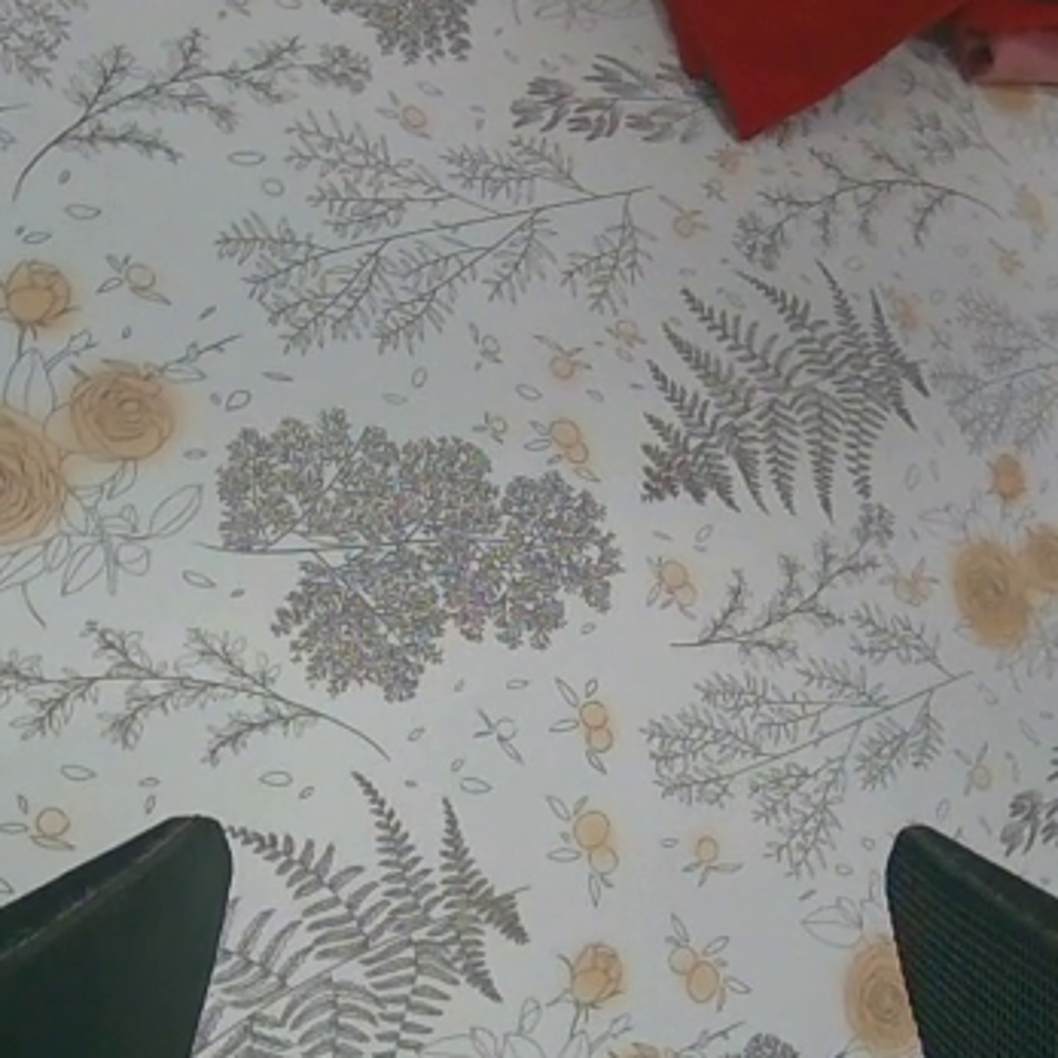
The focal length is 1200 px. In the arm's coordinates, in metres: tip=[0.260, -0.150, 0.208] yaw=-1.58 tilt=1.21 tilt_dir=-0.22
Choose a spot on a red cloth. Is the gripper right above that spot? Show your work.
Red cloth: at (775, 35)
Where the gripper would land: (199, 949)
Error right in the image ≈ 0.179 m
Error up in the image ≈ 0.350 m
Image right, in the arm's axes = (cos(yaw), sin(yaw)) = (cos(-1.58), sin(-1.58)) = (-0.009, -1.000)
Image up, in the arm's axes = (-sin(yaw), cos(yaw)) = (1.000, -0.009)
Move = error right × image right + error up × image up = 0.179 × (-0.009, -1.000) + 0.350 × (1.000, -0.009) = (0.348, -0.182) m
Goal = tip + move = (0.260, -0.150) + (0.348, -0.182) = (0.608, -0.332) m
Length of the move = √(0.348² + (-0.182)²) = 0.393 m
Lined up (within 0.02 m)? 0.393 ≥ 0.02, so no
